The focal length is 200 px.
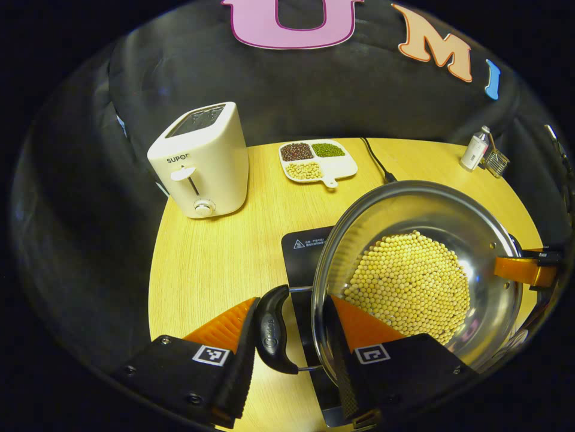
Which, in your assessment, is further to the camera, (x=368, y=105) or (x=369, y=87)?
(x=368, y=105)

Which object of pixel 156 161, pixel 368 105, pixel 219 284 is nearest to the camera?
pixel 156 161

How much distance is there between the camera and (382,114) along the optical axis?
0.398 m

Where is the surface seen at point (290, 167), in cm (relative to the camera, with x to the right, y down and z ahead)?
(0.6, -10.8, 36.7)

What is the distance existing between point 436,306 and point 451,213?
130 millimetres

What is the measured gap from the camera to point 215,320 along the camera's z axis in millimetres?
101

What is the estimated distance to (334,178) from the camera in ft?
1.143

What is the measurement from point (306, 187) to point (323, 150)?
133 millimetres

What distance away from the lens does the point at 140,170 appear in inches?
15.44

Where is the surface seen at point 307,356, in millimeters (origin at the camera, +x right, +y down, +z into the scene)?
(19, 158, 141)

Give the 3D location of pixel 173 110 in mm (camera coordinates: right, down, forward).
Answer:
(-262, -273, 316)

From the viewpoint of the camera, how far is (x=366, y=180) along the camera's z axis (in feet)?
1.169

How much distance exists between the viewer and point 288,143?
0.427 m

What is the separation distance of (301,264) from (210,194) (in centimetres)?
16.9

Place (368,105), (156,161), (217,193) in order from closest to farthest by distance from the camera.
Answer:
(156,161), (217,193), (368,105)

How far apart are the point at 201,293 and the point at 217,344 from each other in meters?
0.179

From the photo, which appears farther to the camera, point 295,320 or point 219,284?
point 219,284

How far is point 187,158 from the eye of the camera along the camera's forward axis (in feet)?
0.671

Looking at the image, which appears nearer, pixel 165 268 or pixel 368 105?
pixel 165 268

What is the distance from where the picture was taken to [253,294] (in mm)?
227

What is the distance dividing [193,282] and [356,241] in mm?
227

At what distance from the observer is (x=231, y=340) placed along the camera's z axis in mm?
81

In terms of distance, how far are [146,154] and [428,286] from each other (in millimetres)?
645
